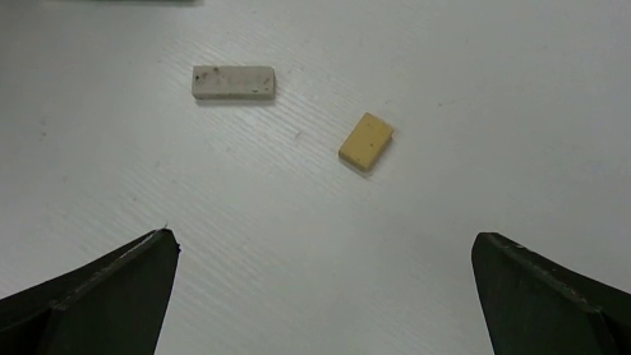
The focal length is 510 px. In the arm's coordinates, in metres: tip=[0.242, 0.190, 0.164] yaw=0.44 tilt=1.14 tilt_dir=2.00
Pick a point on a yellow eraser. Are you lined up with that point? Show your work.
Yellow eraser: at (369, 138)
Going straight down, the gripper lands at: (320, 282)
Error right in the image ~ 0.031 m
Error up in the image ~ 0.088 m
Image right, in the arm's axes = (cos(yaw), sin(yaw)) = (cos(0.44), sin(0.44)) = (0.905, 0.426)
Image up, in the arm's axes = (-sin(yaw), cos(yaw)) = (-0.426, 0.905)
Move = error right * image right + error up * image up = 0.031 * (0.905, 0.426) + 0.088 * (-0.426, 0.905) = (-0.009, 0.093) m
Target = tip + move = (0.242, 0.190) + (-0.009, 0.093) = (0.233, 0.283) m
Length of the move = sqrt((-0.009)**2 + 0.093**2) = 0.093 m
Lined up (within 0.02 m)? 0.093 >= 0.02, so no
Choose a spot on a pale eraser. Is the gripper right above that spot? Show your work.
Pale eraser: at (213, 81)
Going straight down, the gripper lands at: (320, 282)
Error right in the image ~ -0.070 m
Error up in the image ~ 0.129 m
Image right, in the arm's axes = (cos(yaw), sin(yaw)) = (cos(0.44), sin(0.44)) = (0.905, 0.426)
Image up, in the arm's axes = (-sin(yaw), cos(yaw)) = (-0.426, 0.905)
Move = error right * image right + error up * image up = -0.070 * (0.905, 0.426) + 0.129 * (-0.426, 0.905) = (-0.118, 0.087) m
Target = tip + move = (0.242, 0.190) + (-0.118, 0.087) = (0.124, 0.277) m
Length of the move = sqrt((-0.118)**2 + 0.087**2) = 0.147 m
Lined up (within 0.02 m)? 0.147 >= 0.02, so no
